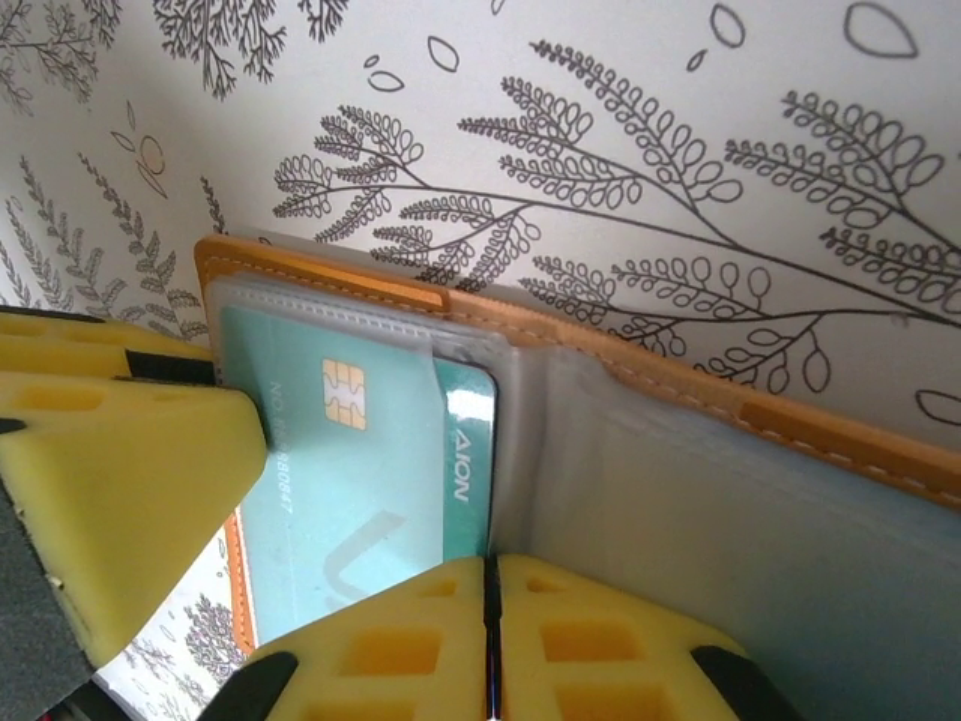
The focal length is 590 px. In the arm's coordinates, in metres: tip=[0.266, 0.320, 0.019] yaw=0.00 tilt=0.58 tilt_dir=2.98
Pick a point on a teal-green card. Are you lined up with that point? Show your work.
Teal-green card: at (371, 491)
Where the gripper would land: (514, 559)
Error right in the image ≈ -0.021 m
Error up in the image ≈ 0.012 m
Image right, in the arm's axes = (cos(yaw), sin(yaw)) = (cos(0.00), sin(0.00)) = (1.000, 0.000)
Image up, in the arm's axes = (-sin(yaw), cos(yaw)) = (0.000, 1.000)
Move = error right × image right + error up × image up = -0.021 × (1.000, 0.000) + 0.012 × (0.000, 1.000) = (-0.021, 0.012) m
Target = tip + move = (0.266, 0.320) + (-0.021, 0.012) = (0.245, 0.332) m
Length of the move = √((-0.021)² + 0.012²) = 0.024 m
Lined up (within 0.02 m)? 0.024 ≥ 0.02, so no
